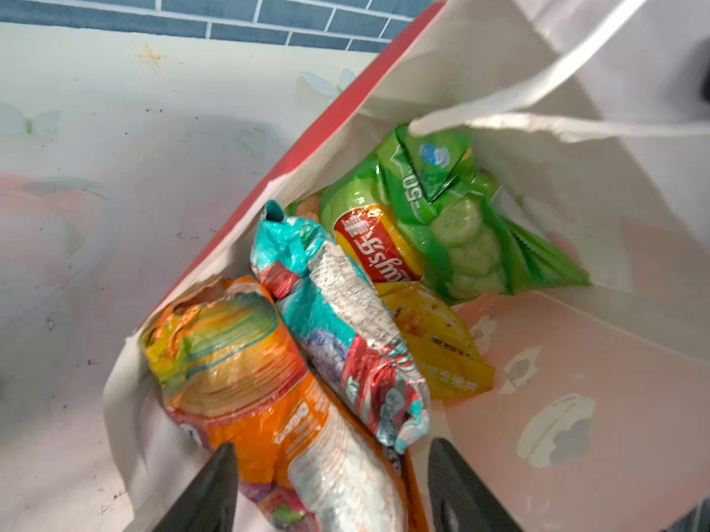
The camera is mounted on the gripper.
(1) If the orange packet at <239, 375> were shoved to the right across the picture, would it head toward the edge or the middle?
Solution: the middle
(2) Rotating the image by a full turn, which half holds the orange packet at <239, 375>, left or right?
Solution: left
